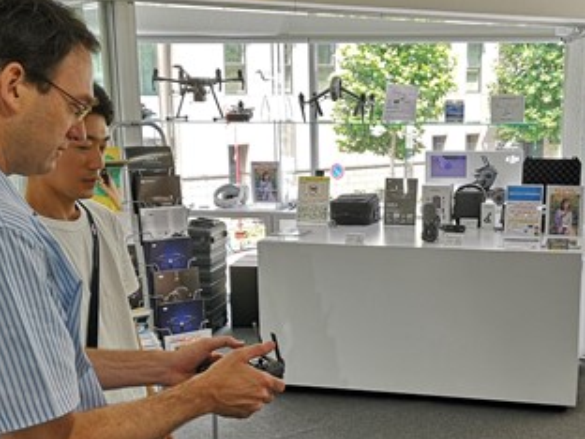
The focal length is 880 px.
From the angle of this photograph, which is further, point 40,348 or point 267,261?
point 267,261

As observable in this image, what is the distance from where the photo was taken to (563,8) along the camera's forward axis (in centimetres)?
557

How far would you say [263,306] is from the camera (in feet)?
16.6

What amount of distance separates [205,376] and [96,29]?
12.0ft

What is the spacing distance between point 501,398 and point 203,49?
380cm

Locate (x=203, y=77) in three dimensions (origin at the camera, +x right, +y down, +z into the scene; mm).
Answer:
(-548, -884, 5700)

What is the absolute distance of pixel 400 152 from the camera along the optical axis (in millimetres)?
6482

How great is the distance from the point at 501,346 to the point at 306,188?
150 centimetres

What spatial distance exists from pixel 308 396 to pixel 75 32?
388 centimetres

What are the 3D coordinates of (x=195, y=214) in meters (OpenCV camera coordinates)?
(-0.73, -0.03, 6.89)

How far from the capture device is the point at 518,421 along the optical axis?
4529 millimetres

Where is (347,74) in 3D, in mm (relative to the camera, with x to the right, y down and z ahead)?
(444, -1138, 6998)

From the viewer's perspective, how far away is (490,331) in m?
4.66

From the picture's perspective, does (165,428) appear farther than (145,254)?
No

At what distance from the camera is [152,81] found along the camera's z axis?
594 cm

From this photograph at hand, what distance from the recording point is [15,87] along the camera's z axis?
1316mm

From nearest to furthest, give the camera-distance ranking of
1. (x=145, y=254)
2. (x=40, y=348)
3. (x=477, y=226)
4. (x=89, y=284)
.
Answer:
(x=40, y=348) → (x=89, y=284) → (x=145, y=254) → (x=477, y=226)

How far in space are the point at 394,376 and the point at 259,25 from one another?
3.29m

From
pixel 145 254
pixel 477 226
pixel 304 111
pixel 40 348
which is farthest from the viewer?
pixel 304 111

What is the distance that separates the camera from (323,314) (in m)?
4.95

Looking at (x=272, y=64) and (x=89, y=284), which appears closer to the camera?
(x=89, y=284)

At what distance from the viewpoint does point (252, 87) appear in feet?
21.5

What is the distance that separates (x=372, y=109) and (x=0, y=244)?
17.1ft
